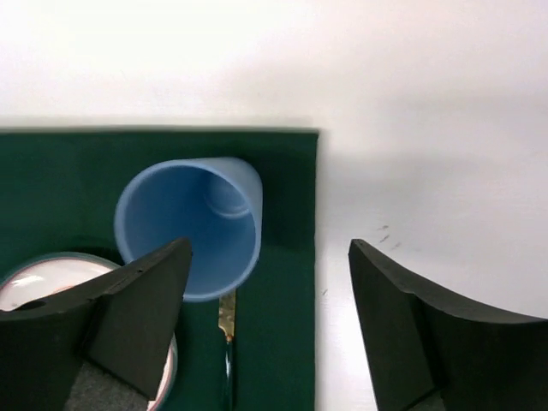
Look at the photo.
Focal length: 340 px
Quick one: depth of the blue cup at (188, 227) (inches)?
10.9 in.

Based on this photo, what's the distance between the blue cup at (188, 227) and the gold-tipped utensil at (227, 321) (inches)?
4.8 in.

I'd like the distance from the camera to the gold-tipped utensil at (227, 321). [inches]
13.5 in.

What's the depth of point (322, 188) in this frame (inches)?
13.1 in.

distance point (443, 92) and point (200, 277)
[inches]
10.8 in.

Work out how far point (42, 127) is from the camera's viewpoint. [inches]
13.1 in.

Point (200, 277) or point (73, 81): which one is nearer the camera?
Point (200, 277).

